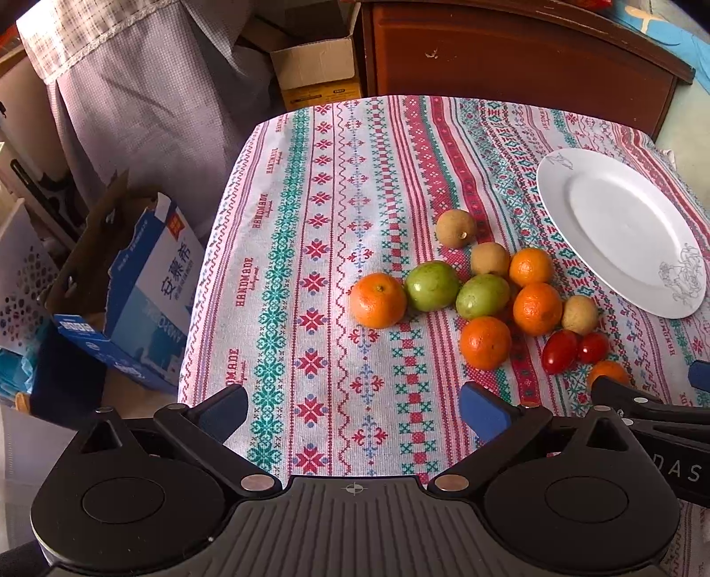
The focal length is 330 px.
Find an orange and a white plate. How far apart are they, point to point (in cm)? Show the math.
Orange: pixel (378, 299), depth ~ 18.5 cm
White plate: pixel (615, 219), depth ~ 23.2 cm
Gap across the image ~ 24.3 cm
Depth gap = 23.2 - 18.5 = 4.7 cm
Total distance = sqrt(gap across the image**2 + depth gap**2) = sqrt(24.3**2 + 4.7**2) = 24.8 cm
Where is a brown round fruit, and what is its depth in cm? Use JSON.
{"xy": [455, 225], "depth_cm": 21.5}
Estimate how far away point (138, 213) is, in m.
0.428
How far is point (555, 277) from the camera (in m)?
0.210
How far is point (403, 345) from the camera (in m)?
0.196
